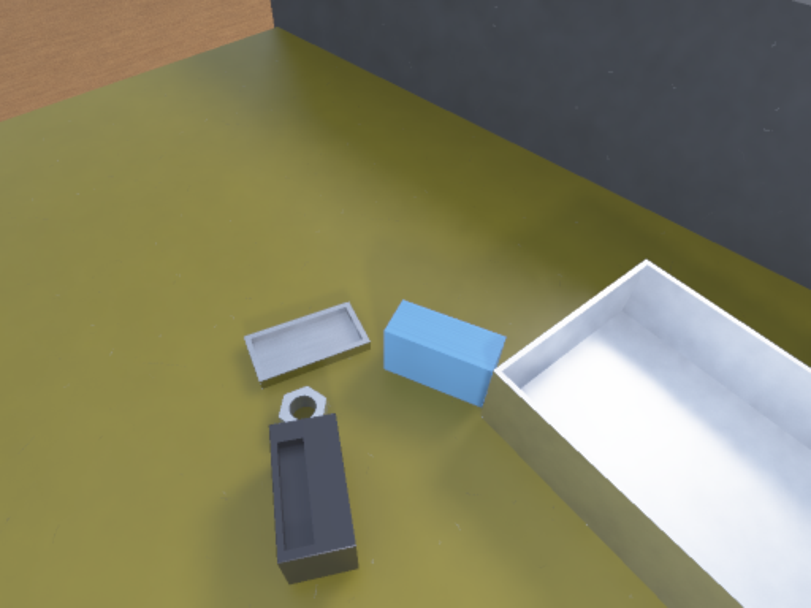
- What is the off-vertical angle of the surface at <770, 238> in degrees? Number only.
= 0
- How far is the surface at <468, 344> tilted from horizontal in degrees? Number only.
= 0
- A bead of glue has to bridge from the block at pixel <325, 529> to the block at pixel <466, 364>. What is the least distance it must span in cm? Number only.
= 9.0
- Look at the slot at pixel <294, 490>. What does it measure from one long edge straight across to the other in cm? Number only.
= 2.0
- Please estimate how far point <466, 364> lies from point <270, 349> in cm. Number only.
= 20.1
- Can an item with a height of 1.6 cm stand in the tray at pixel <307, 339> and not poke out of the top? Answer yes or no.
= No.
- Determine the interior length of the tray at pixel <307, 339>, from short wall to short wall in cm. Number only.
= 10.2
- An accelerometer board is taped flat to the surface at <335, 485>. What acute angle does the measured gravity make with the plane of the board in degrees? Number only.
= 90
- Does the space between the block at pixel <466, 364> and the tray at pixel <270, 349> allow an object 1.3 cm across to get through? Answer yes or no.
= Yes.
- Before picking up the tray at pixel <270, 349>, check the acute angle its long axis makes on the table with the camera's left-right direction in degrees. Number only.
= 26
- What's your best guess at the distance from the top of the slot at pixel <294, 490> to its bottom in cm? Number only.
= 1.0
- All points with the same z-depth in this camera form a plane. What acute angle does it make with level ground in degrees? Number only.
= 41
